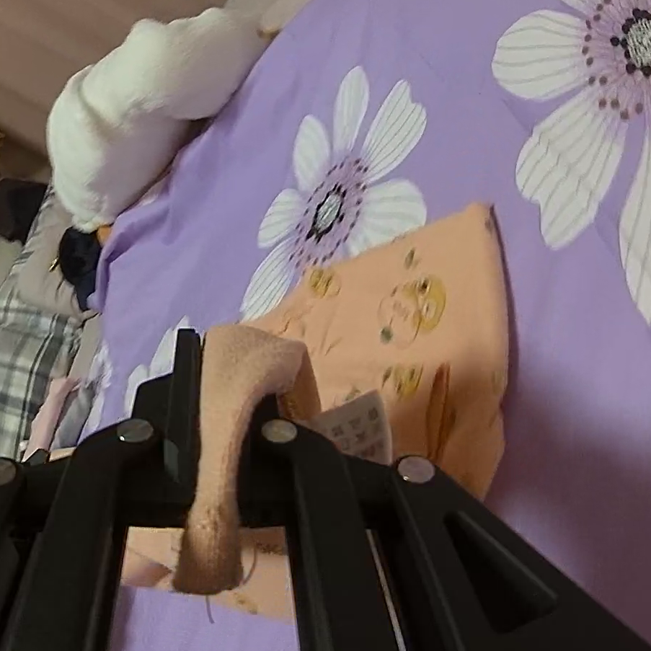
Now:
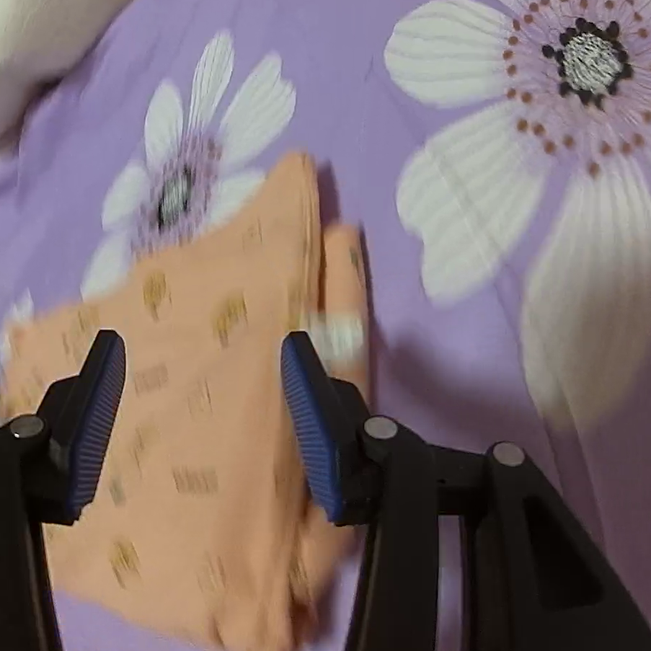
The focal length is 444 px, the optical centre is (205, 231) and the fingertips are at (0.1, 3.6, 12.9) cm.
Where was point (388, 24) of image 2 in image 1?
[492, 42]
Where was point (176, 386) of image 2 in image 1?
[350, 381]
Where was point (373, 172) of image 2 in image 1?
[496, 162]
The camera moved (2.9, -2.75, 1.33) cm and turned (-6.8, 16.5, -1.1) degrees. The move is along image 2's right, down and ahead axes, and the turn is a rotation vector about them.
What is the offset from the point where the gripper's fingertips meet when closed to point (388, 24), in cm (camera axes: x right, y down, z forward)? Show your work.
Match in image 1: (492, 42)
Lens distortion: too large to triangulate
Depth by eye ≈ 24.2 cm
Right of the camera ≈ 11.6 cm
Down from the camera ≈ -13.1 cm
From the fingertips = (right, down, depth) - fingertips = (11.6, -13.1, 24.2) - (0.1, 3.6, 12.9) = (11.5, -16.7, 11.3) cm
Would the fingertips close on that exact spot? no
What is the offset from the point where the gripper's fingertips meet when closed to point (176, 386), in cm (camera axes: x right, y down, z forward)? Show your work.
Match in image 1: (350, 381)
Lens distortion: too large to triangulate
Depth by eye ≈ 24.1 cm
Right of the camera ≈ -1.7 cm
Down from the camera ≈ 8.8 cm
From the fingertips = (right, down, depth) - fingertips = (-1.7, 8.8, 24.1) - (0.1, 3.6, 12.9) = (-1.8, 5.2, 11.2) cm
Would the fingertips close on that exact spot? no
